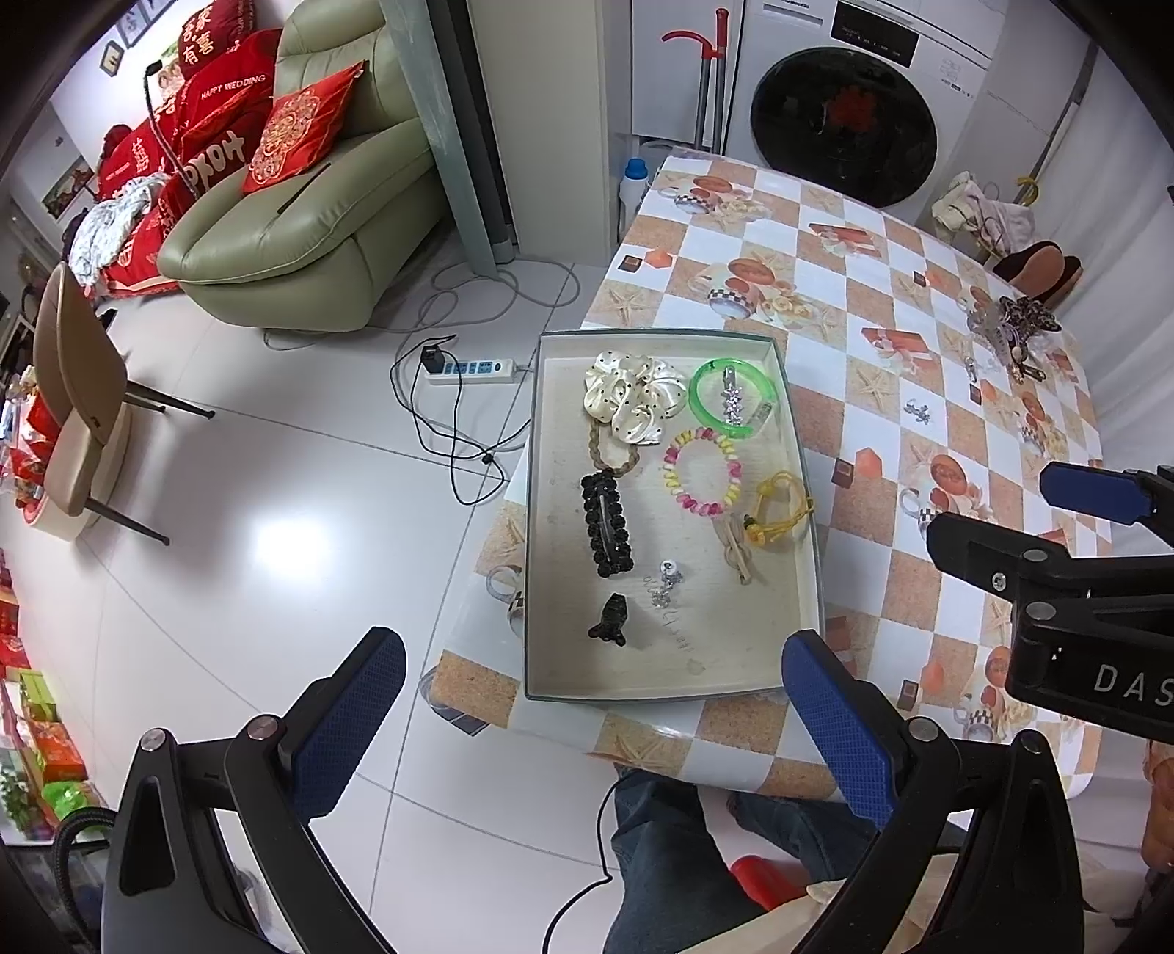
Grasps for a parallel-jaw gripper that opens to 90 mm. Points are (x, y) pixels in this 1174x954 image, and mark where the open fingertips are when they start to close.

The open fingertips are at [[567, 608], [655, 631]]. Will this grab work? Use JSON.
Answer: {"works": true}

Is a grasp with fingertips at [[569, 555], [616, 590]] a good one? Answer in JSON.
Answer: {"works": false, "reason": "misses"}

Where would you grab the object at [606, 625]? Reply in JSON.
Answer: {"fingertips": [[588, 608], [644, 630]]}

